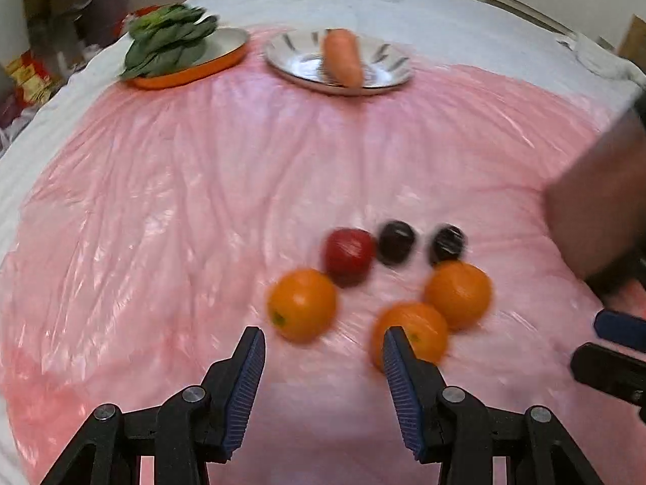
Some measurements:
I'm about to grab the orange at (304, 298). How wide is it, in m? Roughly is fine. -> It measures about 0.04m.
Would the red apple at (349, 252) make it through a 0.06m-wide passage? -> yes
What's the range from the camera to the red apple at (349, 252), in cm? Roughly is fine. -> It's roughly 18cm from the lens.
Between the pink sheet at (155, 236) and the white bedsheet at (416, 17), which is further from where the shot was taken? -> I think the white bedsheet.
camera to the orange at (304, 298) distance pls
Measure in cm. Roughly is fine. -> Its depth is about 16cm.
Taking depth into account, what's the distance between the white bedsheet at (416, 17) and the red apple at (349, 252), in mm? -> About 641mm, straight-line.
